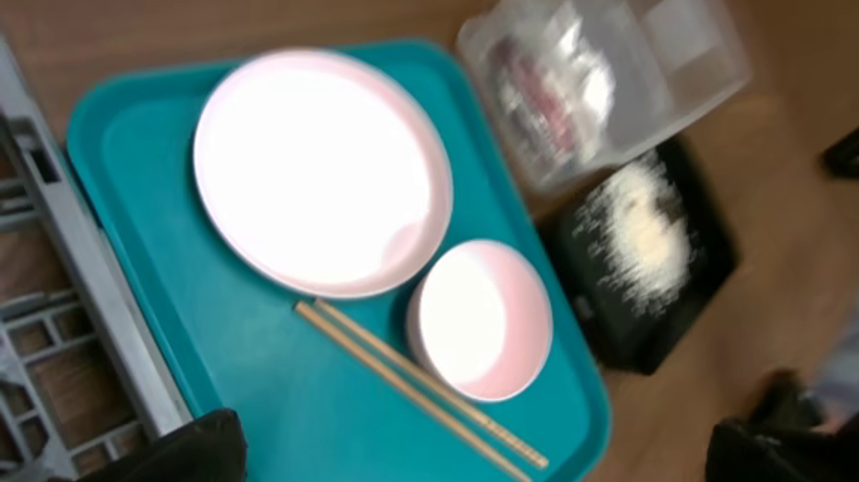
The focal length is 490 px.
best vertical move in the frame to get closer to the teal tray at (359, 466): down
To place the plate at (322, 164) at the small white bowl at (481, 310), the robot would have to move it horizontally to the right in the image.
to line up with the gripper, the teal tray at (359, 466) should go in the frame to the right.
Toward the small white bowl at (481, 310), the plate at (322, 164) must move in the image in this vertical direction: down.
